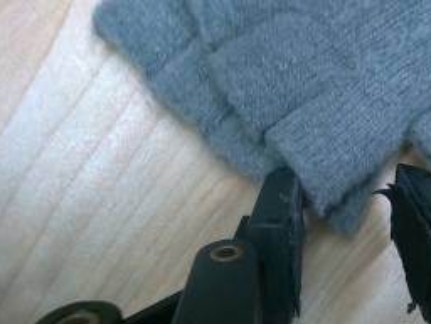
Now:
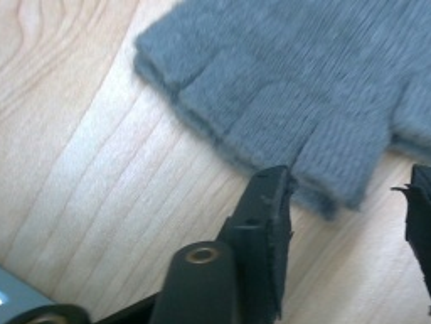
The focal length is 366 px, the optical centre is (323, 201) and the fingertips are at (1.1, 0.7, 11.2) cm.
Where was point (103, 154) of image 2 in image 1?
[54, 144]
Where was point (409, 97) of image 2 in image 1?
out of view
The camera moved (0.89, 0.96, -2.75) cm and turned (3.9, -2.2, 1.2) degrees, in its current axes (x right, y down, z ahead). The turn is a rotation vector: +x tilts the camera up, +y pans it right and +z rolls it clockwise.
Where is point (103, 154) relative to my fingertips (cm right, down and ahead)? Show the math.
Same point in image 1: (54, 144)
Lens distortion: small
With the camera's turn undone = (54, 144) rotated by (-3.9, 2.2, -1.2) degrees = (76, 176)
Shift in x = 76 - 103 = -27 px
Pixels from centre = 76 - 323 = -247 px
Depth = (focal length * move right - pixels from centre * move ahead) / shift = (366 * 0.89 - (-247) * (-2.75)) / (-27) = (325.74 - 679.25) / (-27) = -353.51 / (-27) = 13.1 cm
Right of the camera = (x - centre x) * depth / focal length = (103 - 323) * 13.1 / 366 = -7.9 cm
Down from the camera = (y - centre y) * depth / focal length = (154 - 201) * 13.1 / 366 = -1.7 cm
From the fingertips = (right, down, depth) - fingertips = (-7.9, -1.7, 13.1) - (1.1, 0.7, 11.2) = (-9.0, -2.4, 1.9) cm
Between the fingers? no
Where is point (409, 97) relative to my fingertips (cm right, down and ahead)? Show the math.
Same point in image 1: out of view, so can't triangulate
Depth ~ 12.8 cm
Right of the camera = (x - centre x) * depth / focal length = (409 - 323) * 12.8 / 366 = 3.0 cm
Down from the camera = (y - centre y) * depth / focal length = (97 - 201) * 12.8 / 366 = -3.6 cm
From the fingertips = (right, down, depth) - fingertips = (3.0, -3.6, 12.8) - (1.1, 0.7, 11.2) = (1.9, -4.3, 1.6) cm
Between the fingers? no
